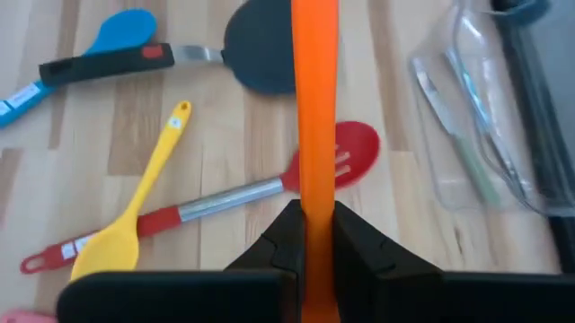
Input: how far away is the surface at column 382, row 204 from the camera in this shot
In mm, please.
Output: 342 millimeters
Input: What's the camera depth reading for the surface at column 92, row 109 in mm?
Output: 294 millimeters
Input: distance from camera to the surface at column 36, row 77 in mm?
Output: 290 millimeters
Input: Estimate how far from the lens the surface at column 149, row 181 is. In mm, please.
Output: 270 millimeters
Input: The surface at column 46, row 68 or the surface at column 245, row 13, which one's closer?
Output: the surface at column 46, row 68
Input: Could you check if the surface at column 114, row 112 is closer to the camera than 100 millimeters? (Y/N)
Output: N
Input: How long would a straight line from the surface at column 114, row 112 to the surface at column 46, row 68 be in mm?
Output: 65 millimeters
